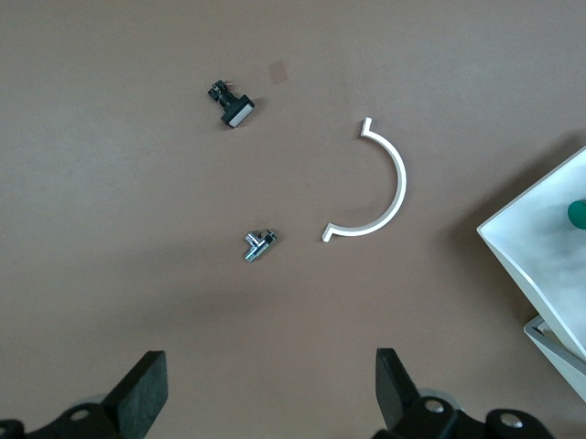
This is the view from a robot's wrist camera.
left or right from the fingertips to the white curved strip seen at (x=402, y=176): right
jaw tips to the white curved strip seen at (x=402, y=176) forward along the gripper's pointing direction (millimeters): 374
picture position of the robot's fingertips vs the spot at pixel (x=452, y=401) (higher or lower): higher
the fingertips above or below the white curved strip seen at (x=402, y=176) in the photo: below
